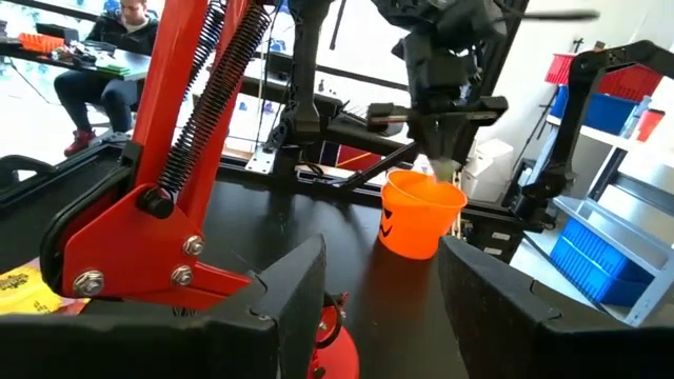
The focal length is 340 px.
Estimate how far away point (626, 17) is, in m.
2.64
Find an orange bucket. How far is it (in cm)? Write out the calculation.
Position in the image: (424, 203)
Endpoints: (382, 200), (449, 229)
Size in pixels = sqrt((449 - 382)^2 + (229 - 200)^2) = 73 px
Real size: about 12.2 cm
Distance = focal length * real size / size in pixels = 340 * 12.2 / 73 = 56.8 cm
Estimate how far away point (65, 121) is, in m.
2.67
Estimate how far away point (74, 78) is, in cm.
211.6
